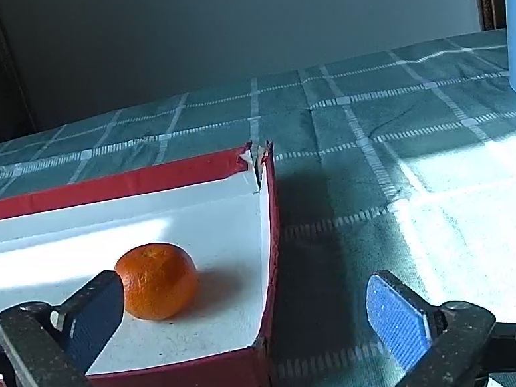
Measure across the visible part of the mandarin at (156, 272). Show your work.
Physical size ≈ 4.1 cm
Edge pixels: (149, 243), (168, 320)
Size in pixels = sqrt((168 - 149)^2 + (320 - 243)^2) = 79 px
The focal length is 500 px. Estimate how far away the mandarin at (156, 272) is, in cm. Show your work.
Distance from the camera = focal length * physical size / size in pixels = 500 * 4.1 / 79 = 25.9 cm
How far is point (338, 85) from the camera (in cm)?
54.1
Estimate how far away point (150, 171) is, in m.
0.354
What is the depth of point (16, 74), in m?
1.314
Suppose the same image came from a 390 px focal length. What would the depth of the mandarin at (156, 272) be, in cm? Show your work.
Distance from the camera = focal length * physical size / size in pixels = 390 * 4.1 / 79 = 20.2 cm
